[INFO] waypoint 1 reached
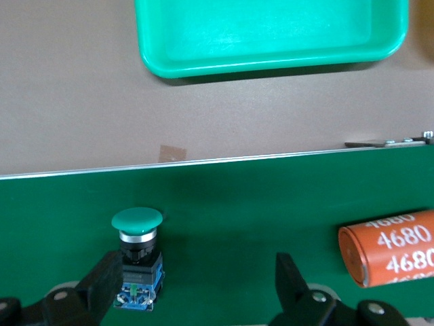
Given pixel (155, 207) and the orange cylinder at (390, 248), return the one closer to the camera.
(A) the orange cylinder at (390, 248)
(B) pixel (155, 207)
(A) the orange cylinder at (390, 248)
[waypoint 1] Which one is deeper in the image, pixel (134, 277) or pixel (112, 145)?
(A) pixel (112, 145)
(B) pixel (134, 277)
(A) pixel (112, 145)
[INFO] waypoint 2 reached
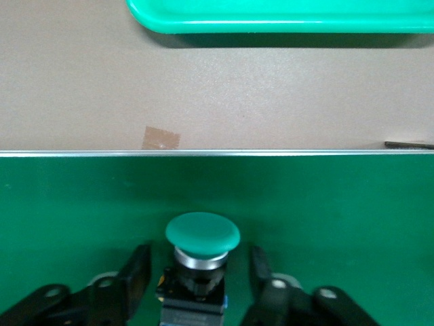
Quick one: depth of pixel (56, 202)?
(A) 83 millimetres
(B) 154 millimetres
(B) 154 millimetres
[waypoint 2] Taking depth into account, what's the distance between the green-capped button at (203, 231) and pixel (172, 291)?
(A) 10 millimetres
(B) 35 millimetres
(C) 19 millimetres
(B) 35 millimetres
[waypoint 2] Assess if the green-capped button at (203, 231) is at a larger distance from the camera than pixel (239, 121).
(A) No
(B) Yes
(A) No
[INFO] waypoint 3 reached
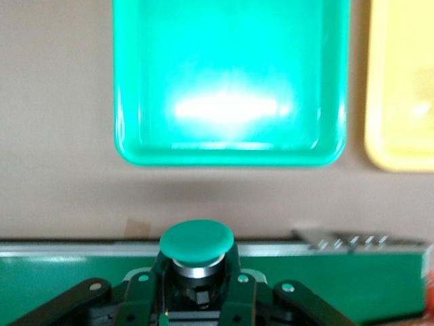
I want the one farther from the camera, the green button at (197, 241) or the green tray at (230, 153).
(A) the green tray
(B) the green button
(A) the green tray
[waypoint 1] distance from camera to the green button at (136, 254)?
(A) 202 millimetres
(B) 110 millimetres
(A) 202 millimetres
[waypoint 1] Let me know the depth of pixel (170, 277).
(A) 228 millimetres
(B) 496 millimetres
(A) 228 millimetres
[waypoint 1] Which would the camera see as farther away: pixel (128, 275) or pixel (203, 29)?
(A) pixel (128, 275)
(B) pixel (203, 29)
(B) pixel (203, 29)
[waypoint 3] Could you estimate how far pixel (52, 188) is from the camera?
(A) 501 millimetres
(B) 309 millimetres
(B) 309 millimetres
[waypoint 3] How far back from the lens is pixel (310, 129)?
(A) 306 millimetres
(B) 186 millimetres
(A) 306 millimetres
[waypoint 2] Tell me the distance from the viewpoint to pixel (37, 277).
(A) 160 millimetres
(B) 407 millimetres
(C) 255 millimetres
(A) 160 millimetres
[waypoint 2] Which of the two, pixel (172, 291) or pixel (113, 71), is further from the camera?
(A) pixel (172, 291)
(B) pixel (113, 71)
(B) pixel (113, 71)
